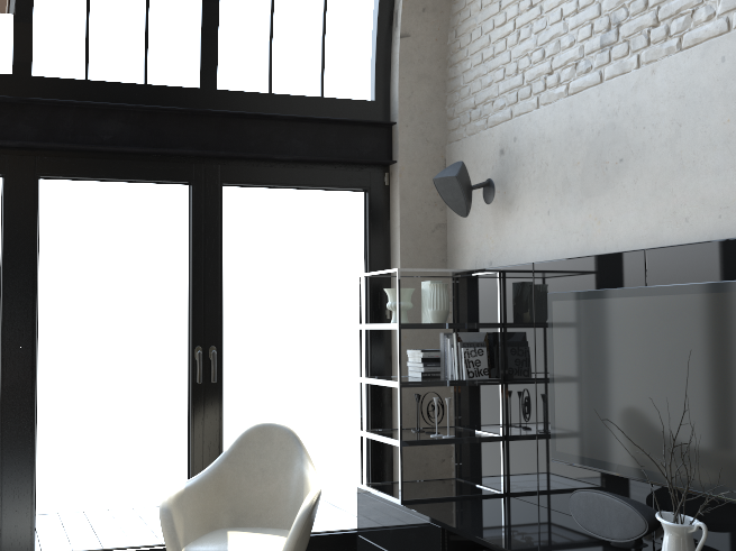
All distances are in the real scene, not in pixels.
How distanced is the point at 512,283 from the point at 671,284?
1236 mm

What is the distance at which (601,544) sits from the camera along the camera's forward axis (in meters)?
3.96

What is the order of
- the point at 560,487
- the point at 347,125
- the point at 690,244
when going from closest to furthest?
the point at 690,244 → the point at 560,487 → the point at 347,125

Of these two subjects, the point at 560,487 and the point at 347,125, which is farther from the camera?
the point at 347,125

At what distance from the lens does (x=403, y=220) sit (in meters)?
5.90

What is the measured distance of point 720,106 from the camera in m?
3.79

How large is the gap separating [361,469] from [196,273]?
142 cm

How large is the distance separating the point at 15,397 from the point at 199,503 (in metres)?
1.22

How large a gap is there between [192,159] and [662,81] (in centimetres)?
266

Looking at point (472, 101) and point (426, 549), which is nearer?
point (426, 549)

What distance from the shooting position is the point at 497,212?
17.8 feet

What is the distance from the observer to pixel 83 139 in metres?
5.33

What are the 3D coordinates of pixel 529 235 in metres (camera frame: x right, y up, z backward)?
(0.82, 0.21, -5.09)

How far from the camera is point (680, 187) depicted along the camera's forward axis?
4.01 metres

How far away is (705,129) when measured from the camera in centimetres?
387

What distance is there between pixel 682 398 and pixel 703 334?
0.89 ft

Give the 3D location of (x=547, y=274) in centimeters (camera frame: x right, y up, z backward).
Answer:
(85, 1, -476)

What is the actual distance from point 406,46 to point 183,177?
155cm

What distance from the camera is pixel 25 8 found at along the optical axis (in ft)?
17.2

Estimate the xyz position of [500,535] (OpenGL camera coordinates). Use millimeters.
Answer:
(544, -1071, -4130)

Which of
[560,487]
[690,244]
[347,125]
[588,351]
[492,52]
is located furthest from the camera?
[347,125]

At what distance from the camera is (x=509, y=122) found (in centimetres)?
529

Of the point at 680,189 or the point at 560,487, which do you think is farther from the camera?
the point at 560,487
